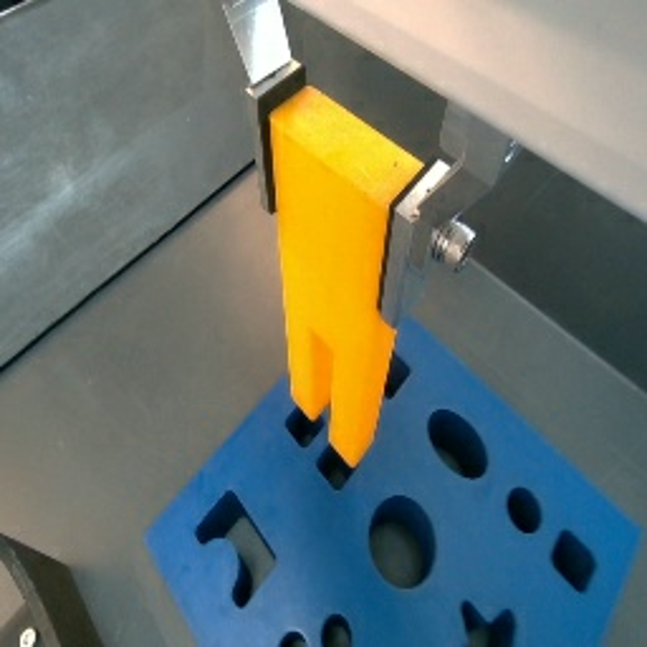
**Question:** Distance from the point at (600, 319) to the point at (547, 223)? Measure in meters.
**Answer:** 0.078 m

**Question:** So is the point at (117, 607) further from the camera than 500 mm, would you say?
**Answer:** nope

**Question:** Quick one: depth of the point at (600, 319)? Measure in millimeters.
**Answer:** 342 mm

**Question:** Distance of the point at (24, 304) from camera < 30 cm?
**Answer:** nope

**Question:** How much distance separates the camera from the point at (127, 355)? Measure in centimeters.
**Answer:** 37.4 cm

